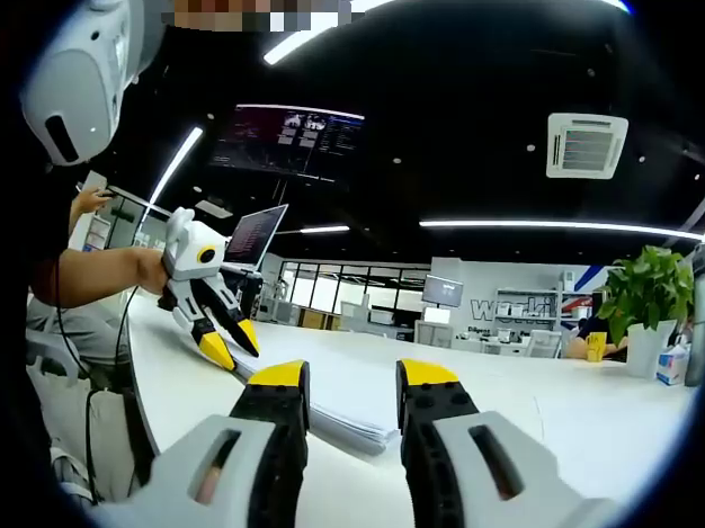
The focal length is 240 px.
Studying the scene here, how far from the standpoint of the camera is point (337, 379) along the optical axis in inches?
9.93

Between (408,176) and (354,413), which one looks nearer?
(354,413)

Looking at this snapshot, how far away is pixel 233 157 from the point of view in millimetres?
787

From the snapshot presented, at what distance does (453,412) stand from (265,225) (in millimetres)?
780

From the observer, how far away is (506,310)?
411.5 cm

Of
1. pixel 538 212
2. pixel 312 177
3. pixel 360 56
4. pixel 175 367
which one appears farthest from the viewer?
pixel 538 212

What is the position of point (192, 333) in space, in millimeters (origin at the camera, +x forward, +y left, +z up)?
(215, 181, -80)

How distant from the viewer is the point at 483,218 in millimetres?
3250

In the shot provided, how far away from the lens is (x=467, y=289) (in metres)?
4.924

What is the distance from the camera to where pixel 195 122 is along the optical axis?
2.159 metres

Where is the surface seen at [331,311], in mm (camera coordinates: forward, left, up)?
(5637, 502, -1142)

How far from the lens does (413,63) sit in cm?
130.7

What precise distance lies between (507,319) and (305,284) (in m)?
4.777

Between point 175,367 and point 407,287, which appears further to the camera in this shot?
point 407,287

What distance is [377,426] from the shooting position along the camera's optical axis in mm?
132

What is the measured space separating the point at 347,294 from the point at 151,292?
5437 millimetres

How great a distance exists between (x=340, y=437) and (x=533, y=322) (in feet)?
17.738
